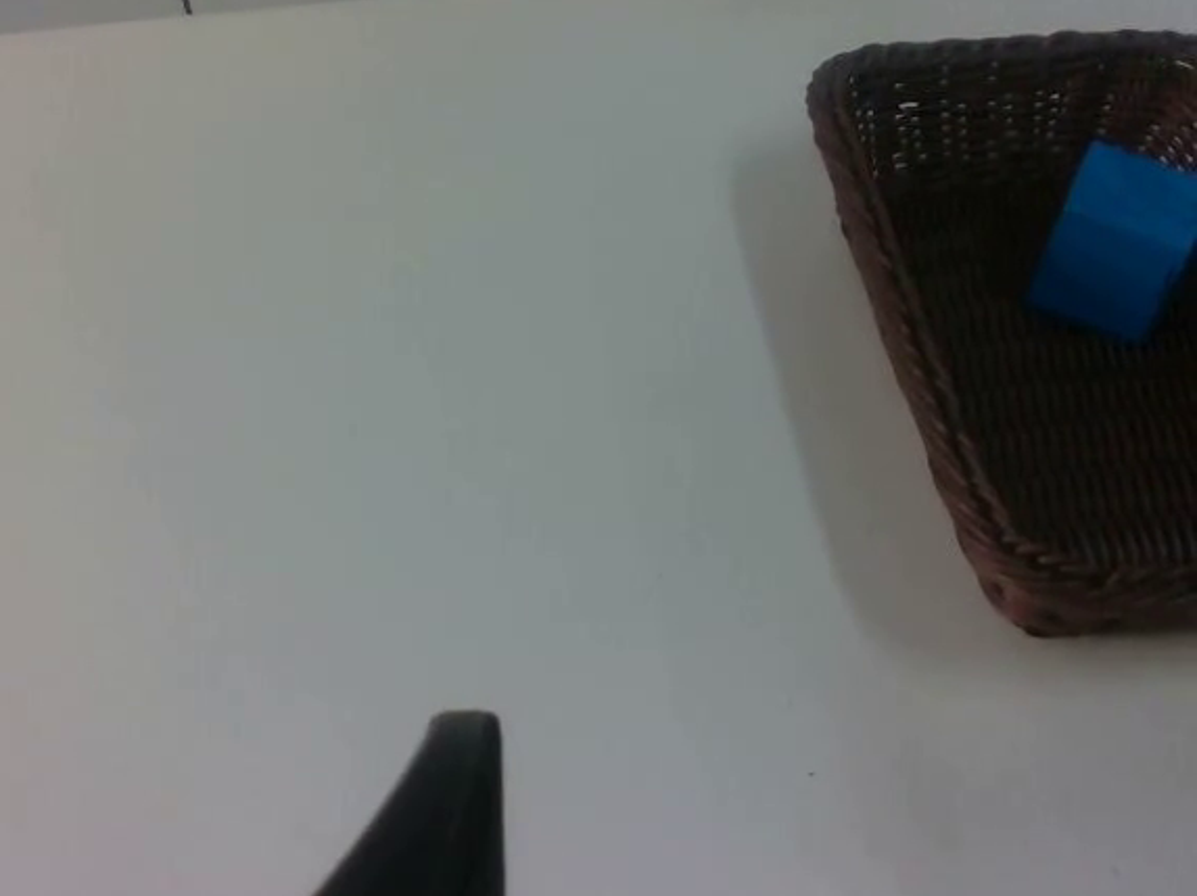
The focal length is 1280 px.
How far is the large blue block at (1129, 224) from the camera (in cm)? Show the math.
True size ≈ 7.0 cm
Endpoints: (1088, 326), (1156, 159)
Apparent size = √((1156 − 1088)² + (326 − 159)²) = 180 px
Distance = focal length × true size / apparent size = 1280 × 7.0 / 180 = 49.8 cm
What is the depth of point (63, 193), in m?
0.63
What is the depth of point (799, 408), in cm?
52.7
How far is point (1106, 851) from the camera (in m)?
0.41
